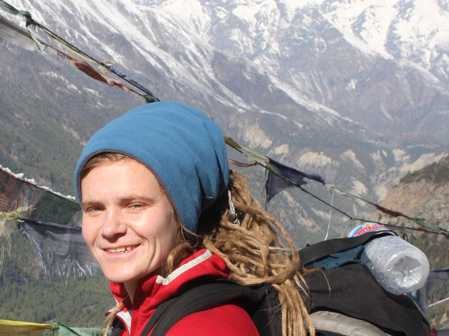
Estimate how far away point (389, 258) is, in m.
1.49
